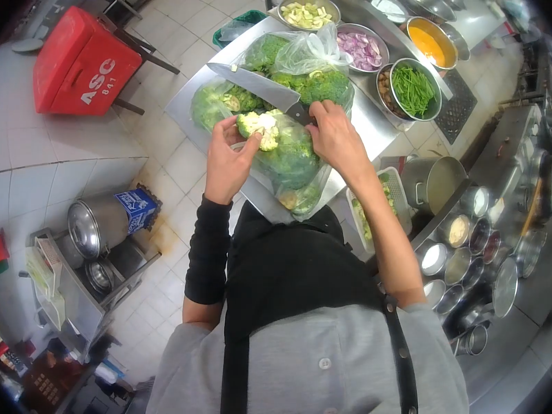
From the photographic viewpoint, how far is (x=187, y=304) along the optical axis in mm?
353

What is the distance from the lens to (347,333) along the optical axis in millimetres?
194

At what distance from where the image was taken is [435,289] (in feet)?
2.119

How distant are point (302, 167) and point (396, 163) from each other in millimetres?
1075

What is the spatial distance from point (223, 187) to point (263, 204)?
28.7 cm

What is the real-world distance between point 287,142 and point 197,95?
247mm

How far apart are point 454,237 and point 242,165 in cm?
78.8

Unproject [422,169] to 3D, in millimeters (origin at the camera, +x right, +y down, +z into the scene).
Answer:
(701, -184, 827)

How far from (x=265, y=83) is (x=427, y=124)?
167.1 cm

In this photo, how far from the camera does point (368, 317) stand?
0.220m

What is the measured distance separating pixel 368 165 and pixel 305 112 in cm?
17.1

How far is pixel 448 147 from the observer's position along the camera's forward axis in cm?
137.9

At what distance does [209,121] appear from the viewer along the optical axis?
43.3 cm

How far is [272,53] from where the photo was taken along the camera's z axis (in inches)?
14.51

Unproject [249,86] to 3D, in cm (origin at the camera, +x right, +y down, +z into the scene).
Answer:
(-6.0, -27.1, 41.7)

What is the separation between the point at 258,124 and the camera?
334 mm

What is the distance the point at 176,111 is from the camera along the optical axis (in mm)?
577

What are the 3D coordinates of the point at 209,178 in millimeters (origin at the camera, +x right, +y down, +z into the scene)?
(-102, -44, 314)
